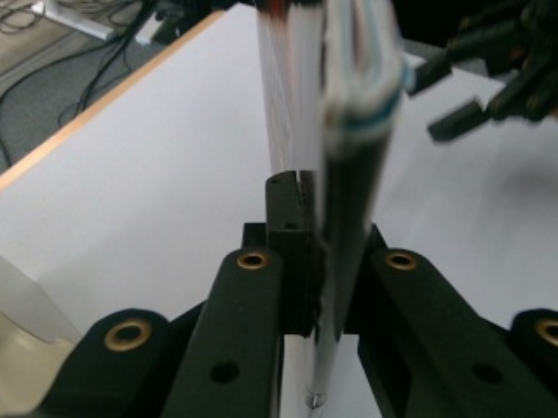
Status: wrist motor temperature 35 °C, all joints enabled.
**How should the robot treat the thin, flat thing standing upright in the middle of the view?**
Hold it gently by its sides so that it doesn't bend or crease.

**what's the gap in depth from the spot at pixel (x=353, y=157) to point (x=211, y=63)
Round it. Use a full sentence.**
With the spot at pixel (x=353, y=157) set to zero depth, point (x=211, y=63) sits at 0.45 m.

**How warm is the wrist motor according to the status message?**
35 °C

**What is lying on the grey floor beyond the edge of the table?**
Some dark cables

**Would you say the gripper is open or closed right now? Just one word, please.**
Closed

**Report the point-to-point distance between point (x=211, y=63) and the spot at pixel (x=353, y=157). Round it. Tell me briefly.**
Straight-line distance, point (x=211, y=63) to the spot at pixel (x=353, y=157): 0.49 m.

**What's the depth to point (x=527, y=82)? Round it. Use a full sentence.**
In camera coordinates, point (x=527, y=82) has a depth of 0.26 m.

